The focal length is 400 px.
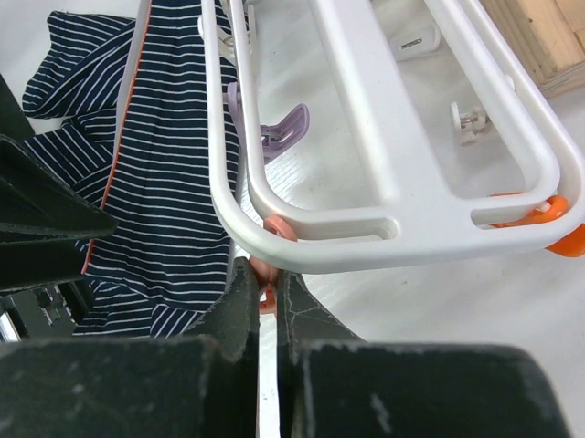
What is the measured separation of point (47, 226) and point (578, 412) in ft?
1.022

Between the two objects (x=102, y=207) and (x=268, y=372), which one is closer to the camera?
(x=268, y=372)

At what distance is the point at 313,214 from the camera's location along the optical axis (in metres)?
0.126

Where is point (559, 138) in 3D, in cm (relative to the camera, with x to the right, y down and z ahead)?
(9.6, -2.9, 14.6)

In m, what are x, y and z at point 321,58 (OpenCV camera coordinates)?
(0.020, -0.114, 0.282)

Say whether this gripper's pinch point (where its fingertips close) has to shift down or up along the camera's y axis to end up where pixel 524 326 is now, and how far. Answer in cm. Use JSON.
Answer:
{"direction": "down", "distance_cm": 4.6}

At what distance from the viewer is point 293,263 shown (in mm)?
116

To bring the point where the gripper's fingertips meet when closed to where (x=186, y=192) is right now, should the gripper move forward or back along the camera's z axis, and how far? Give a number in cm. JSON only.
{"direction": "forward", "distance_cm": 12.2}

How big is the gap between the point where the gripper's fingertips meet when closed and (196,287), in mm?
133

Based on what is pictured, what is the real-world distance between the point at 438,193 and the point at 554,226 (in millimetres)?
40

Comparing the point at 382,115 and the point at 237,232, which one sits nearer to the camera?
the point at 237,232

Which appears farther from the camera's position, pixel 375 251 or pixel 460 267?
pixel 460 267

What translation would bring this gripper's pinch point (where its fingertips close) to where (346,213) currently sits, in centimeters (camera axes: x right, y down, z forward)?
(2.6, -1.9, -2.2)

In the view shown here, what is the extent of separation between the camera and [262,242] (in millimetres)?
116

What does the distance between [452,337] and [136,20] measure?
312 millimetres

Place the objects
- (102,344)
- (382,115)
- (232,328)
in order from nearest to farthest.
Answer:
(102,344) → (232,328) → (382,115)

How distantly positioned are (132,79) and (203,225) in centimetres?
12.4

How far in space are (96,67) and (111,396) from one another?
327 millimetres

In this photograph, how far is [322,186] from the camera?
0.883 feet

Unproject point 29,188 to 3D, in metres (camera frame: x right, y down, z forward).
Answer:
(-0.147, -0.017, 0.213)

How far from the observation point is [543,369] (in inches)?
9.13

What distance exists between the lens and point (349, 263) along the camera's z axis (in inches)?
4.67

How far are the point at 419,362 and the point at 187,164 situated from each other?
260 millimetres

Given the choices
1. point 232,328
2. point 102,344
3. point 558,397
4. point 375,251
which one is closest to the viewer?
point 102,344

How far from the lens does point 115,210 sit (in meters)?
0.281

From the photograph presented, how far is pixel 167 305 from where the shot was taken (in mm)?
268

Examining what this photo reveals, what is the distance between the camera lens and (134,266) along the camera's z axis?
0.898 ft
